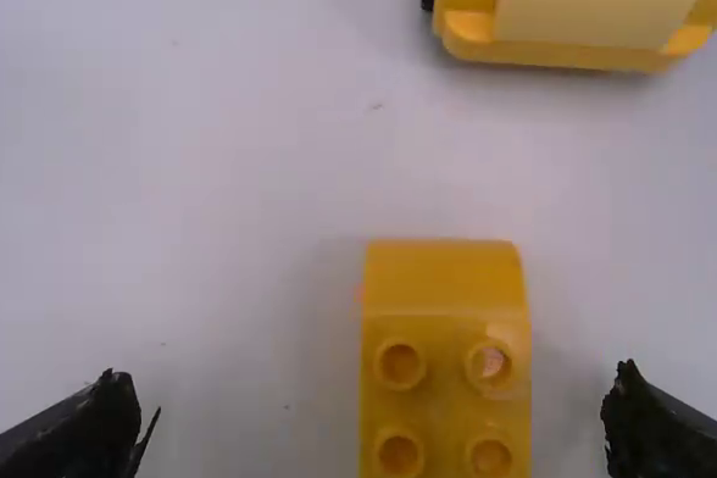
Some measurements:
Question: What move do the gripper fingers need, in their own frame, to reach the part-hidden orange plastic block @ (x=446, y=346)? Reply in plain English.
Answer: The part-hidden orange plastic block @ (x=446, y=346) is 0.6 inches to the right, 0.6 inches up and 0.0 inches back.

